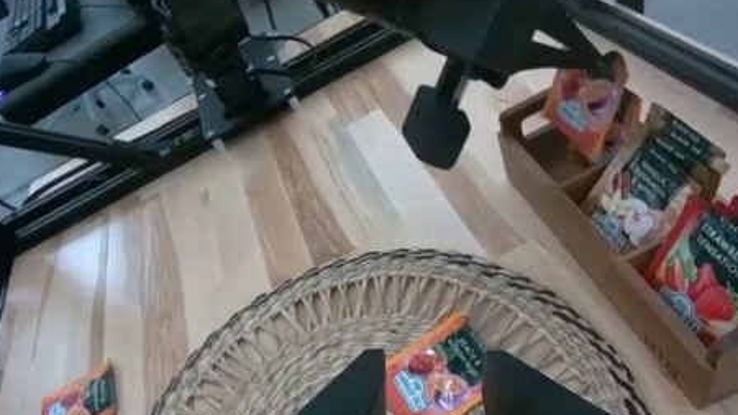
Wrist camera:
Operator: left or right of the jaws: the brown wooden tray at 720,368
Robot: right
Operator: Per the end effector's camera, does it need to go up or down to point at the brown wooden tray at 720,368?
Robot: down
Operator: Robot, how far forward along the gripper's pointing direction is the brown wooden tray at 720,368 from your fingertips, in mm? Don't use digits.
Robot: one hundred thirty-four millimetres
